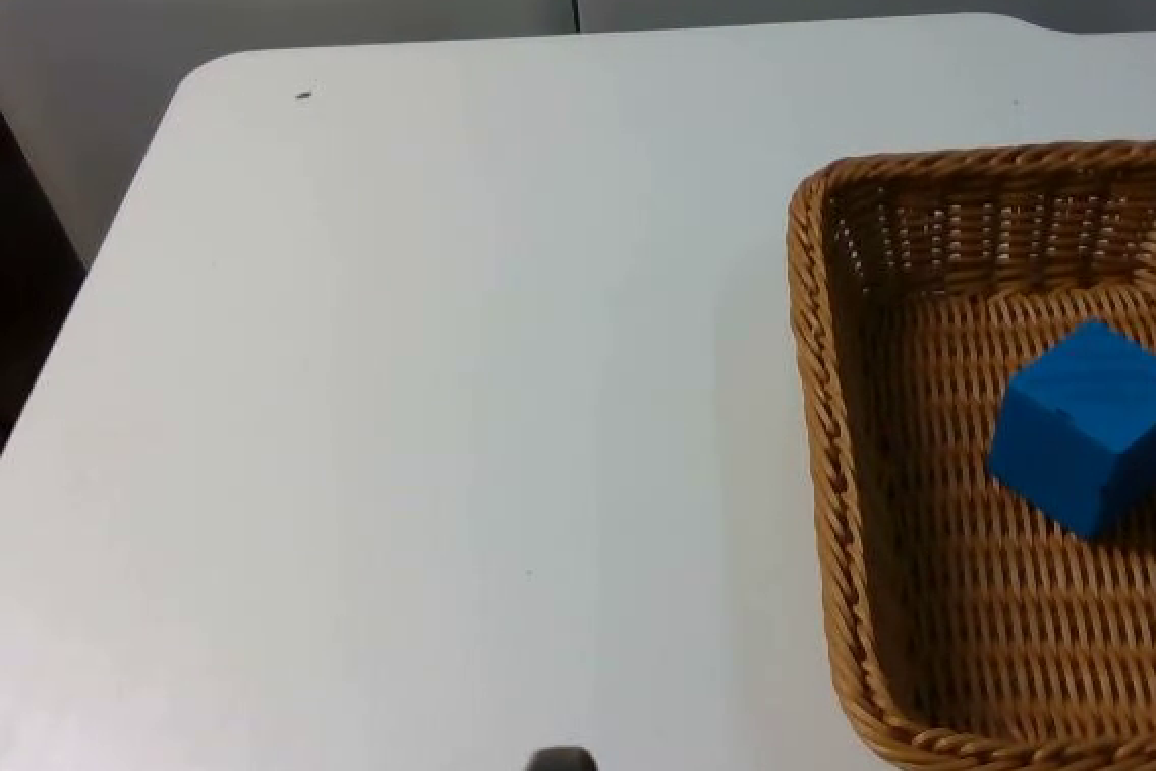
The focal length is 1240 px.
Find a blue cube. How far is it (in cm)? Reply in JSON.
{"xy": [1091, 424], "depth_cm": 44.5}
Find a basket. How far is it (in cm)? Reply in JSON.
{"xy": [825, 411], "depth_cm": 45.6}
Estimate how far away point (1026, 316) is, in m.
0.566
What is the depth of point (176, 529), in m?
0.526
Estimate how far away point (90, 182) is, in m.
0.967
